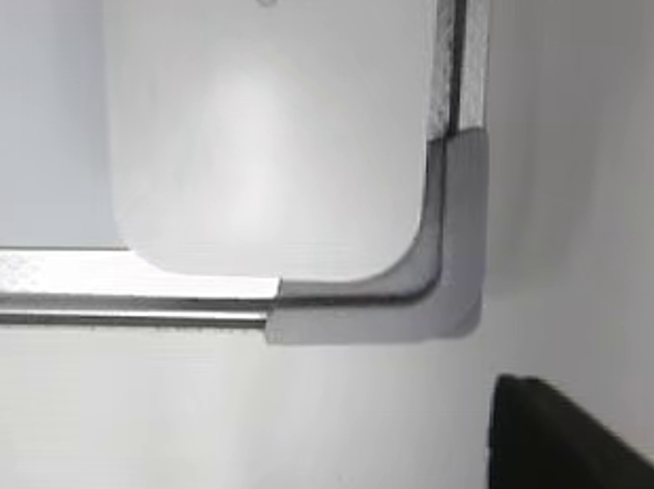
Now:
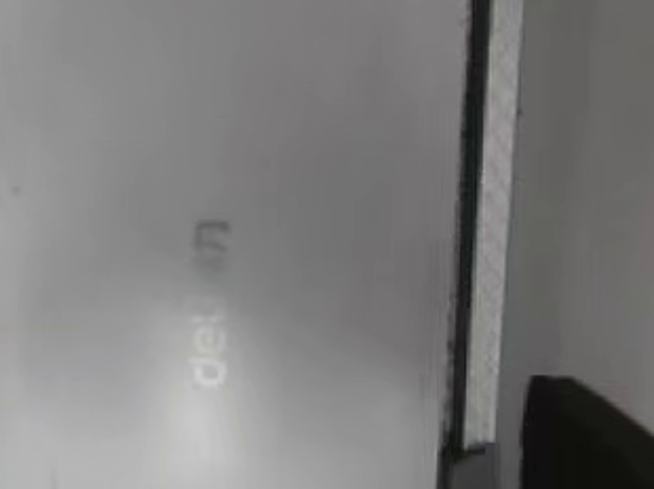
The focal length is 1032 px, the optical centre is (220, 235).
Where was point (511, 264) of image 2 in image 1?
out of view
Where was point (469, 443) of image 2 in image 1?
[462, 127]
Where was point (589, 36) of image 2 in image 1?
out of view
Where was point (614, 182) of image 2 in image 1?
out of view
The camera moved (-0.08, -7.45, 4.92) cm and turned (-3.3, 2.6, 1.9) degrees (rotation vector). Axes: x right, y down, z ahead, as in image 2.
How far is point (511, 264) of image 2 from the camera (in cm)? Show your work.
Same point in image 1: out of view, so can't triangulate
Depth: about 18.3 cm
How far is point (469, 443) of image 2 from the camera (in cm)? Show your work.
Same point in image 1: (462, 127)
Lens distortion: small
Corrected for the turn = (462, 127) rotated by (3.3, -2.6, -1.9) degrees = (410, 61)
Parallax in y = 61 - 443 = -382 px
Pixels from centre = 61 - 235 = -174 px
Depth = (focal length * move down - pixels from centre * move ahead) / parallax = (1032 * (-7.45) - (-174) * 4.92) / (-382) = (-7688.4 - (-856.08)) / (-382) = -6832.32 / (-382) = 17.9 cm
